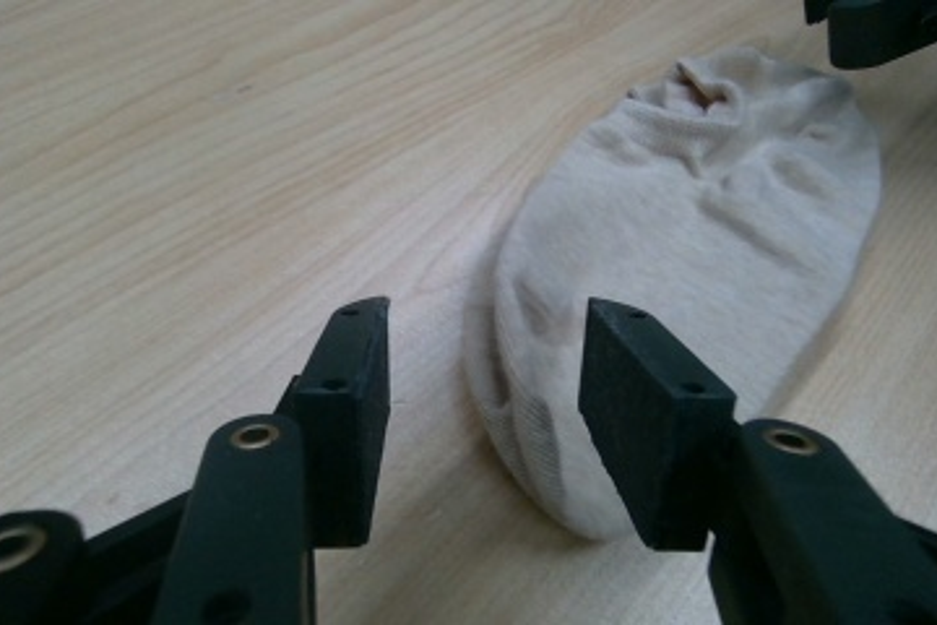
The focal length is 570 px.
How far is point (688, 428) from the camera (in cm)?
7.1
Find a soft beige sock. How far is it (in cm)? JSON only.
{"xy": [693, 217], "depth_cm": 17.4}
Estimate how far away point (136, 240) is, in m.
0.164
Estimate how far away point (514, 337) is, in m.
0.139
